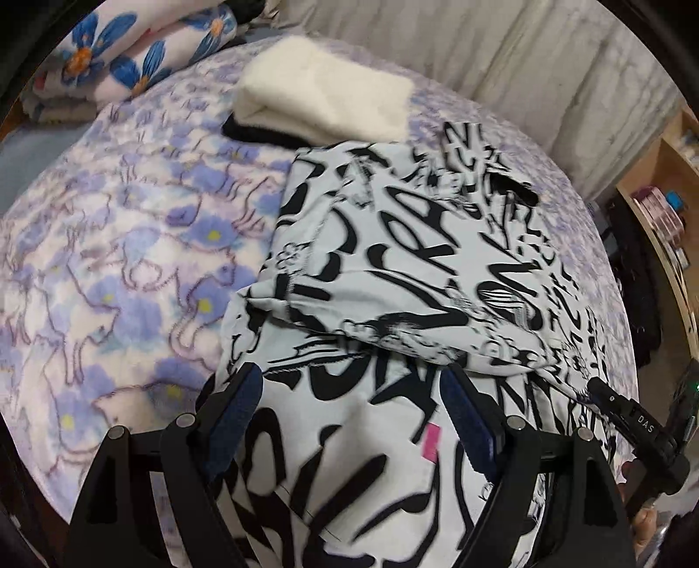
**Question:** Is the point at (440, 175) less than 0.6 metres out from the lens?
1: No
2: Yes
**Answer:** 2

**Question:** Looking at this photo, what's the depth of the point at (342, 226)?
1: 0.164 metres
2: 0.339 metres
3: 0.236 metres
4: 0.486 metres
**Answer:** 3

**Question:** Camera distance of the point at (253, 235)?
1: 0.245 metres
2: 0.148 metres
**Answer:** 1

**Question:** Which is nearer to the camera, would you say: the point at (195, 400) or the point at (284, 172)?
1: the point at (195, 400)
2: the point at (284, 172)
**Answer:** 1

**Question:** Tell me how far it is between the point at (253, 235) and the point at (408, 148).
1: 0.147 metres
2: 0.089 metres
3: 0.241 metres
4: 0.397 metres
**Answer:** 3

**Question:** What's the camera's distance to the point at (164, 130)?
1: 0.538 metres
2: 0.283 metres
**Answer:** 2

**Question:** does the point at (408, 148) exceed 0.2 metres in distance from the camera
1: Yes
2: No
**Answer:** 1

